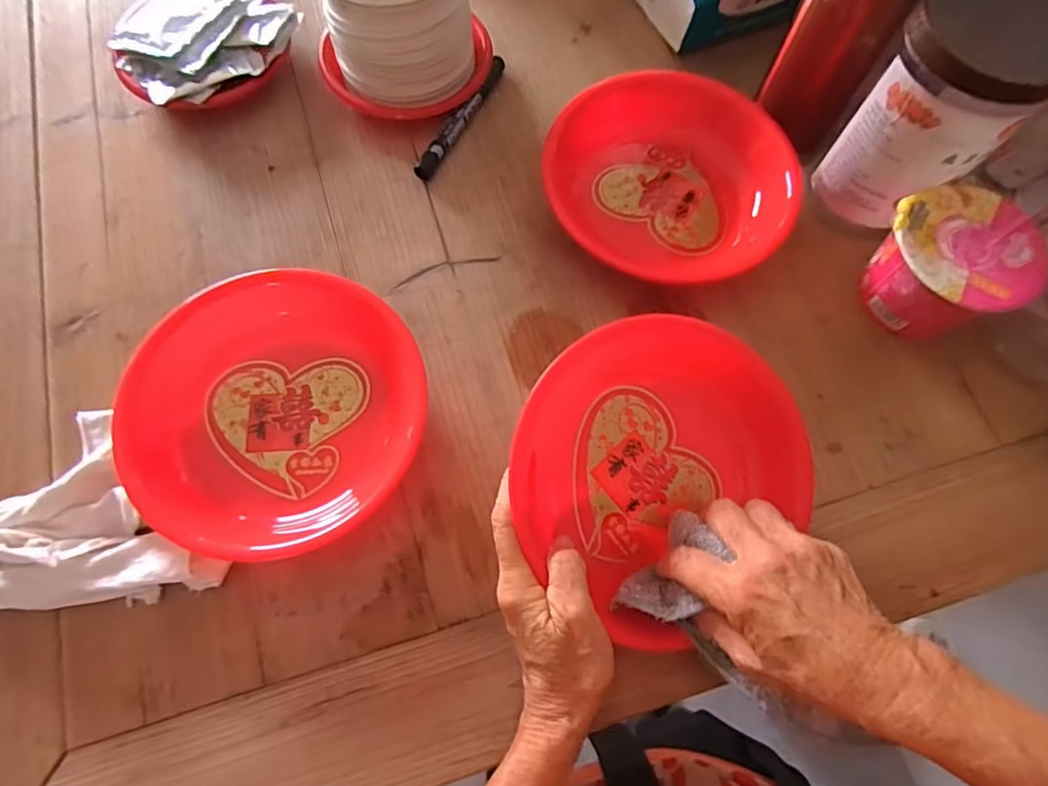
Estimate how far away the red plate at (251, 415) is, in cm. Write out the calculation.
Edge pixels: (111, 419), (426, 419)
Real size across the line of sight ≈ 21.1 cm
Apparent size = 426 - 111 = 315 px
Focal length ≈ 570 px
Distance from the camera = focal length * real size / apparent size = 570 * 21.1 / 315 = 38.2 cm
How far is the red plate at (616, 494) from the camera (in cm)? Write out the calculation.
Edge pixels: (656, 312), (656, 651)
Real size across the line of sight ≈ 21.1 cm
Apparent size = 651 - 312 = 339 px
Distance from the camera = focal length * real size / apparent size = 570 * 21.1 / 339 = 35.5 cm
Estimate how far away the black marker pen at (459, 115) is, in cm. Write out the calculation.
Edge pixels: (502, 58), (418, 178)
Real size across the line of sight ≈ 12.4 cm
Apparent size = sqrt((502 - 418)^2 + (178 - 58)^2) = 146 px
Distance from the camera = focal length * real size / apparent size = 570 * 12.4 / 146 = 48.4 cm
